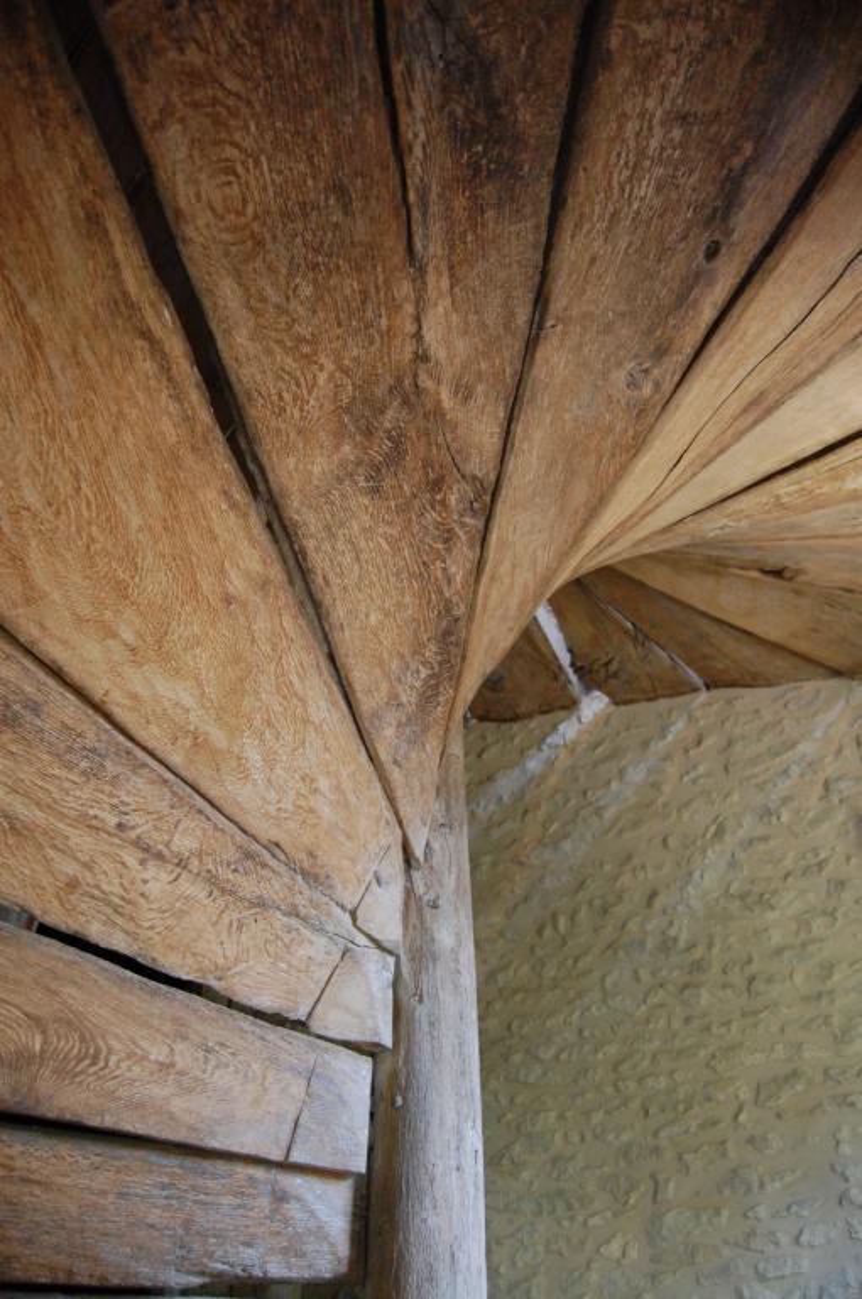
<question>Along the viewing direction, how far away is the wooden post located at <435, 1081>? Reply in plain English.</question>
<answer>By my estimate, the wooden post located at <435, 1081> is 9.6 feet from the camera.</answer>
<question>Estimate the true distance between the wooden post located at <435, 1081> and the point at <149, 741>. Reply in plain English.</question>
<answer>Measured point to point, the wooden post located at <435, 1081> and the point at <149, 741> are 2.7 feet apart.</answer>
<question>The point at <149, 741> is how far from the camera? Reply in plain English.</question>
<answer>The scene depth at the point at <149, 741> is 8.2 feet.</answer>
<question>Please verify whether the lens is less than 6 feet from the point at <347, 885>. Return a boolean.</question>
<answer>False</answer>
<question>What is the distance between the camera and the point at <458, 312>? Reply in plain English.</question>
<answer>The point at <458, 312> lies at roughly 8.7 feet from the camera.</answer>
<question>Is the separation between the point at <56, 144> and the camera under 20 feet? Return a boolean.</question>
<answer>True</answer>
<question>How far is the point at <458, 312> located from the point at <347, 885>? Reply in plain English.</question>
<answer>The point at <347, 885> lies at a distance from the point at <458, 312> of about 3.0 feet.</answer>
